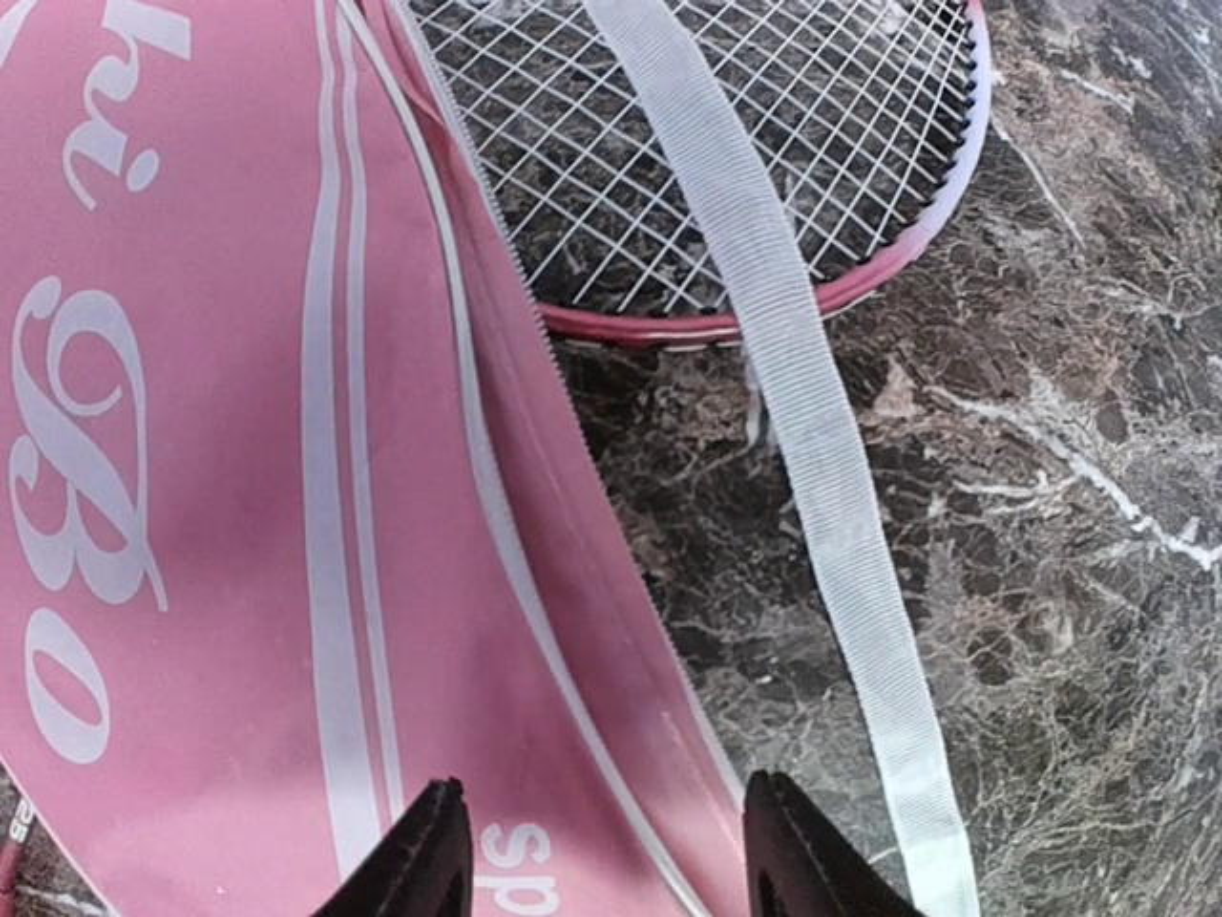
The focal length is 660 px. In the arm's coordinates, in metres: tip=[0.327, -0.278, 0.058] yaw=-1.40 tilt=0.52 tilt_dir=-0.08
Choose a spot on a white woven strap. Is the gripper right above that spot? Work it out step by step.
White woven strap: pixel (707, 144)
Spot straight below the gripper: (589, 746)
Offset right in the image ≈ 0.033 m
Offset up in the image ≈ 0.135 m
Image right, in the arm's axes = (cos(yaw), sin(yaw)) = (cos(-1.40), sin(-1.40)) = (0.170, -0.985)
Image up, in the arm's axes = (-sin(yaw), cos(yaw)) = (0.985, 0.170)
Move = offset right * image right + offset up * image up = 0.033 * (0.170, -0.985) + 0.135 * (0.985, 0.170) = (0.139, -0.010) m
Target = tip + move = (0.327, -0.278) + (0.139, -0.010) = (0.466, -0.288) m
Length of the move = sqrt(0.139^2 + (-0.010)^2) = 0.139 m
Lined up (within 0.02 m)? 0.139 >= 0.02, so no
